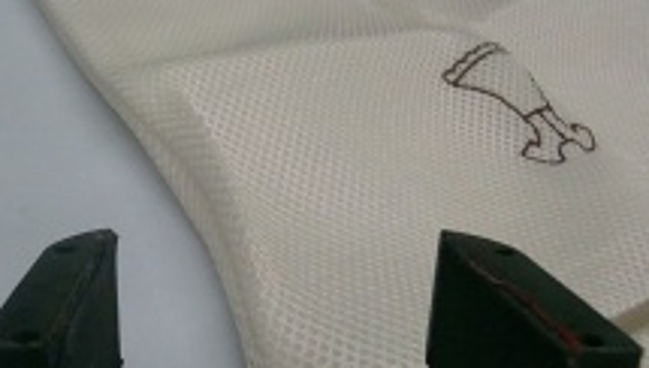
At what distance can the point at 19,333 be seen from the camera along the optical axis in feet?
0.220

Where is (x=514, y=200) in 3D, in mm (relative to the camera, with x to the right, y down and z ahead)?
(79, 8, 298)

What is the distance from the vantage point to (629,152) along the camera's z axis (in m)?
0.344

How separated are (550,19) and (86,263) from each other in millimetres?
371

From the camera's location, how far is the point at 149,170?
26.3cm

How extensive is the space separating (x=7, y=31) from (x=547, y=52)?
0.282 meters

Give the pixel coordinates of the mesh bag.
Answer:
[421,110]

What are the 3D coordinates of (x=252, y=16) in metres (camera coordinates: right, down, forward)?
(-0.040, -0.089, 0.356)

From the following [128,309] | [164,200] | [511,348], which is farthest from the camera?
[164,200]

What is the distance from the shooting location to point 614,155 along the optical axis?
338 millimetres

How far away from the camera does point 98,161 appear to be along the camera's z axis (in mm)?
259

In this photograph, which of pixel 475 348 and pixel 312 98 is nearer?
pixel 475 348

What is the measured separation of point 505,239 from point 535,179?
46mm

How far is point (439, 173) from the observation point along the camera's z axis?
0.295 meters

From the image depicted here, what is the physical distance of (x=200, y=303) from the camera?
0.734 feet

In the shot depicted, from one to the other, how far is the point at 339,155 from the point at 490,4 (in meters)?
0.182

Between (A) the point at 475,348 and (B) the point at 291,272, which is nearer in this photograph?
(A) the point at 475,348

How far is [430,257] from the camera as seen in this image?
25.8 cm
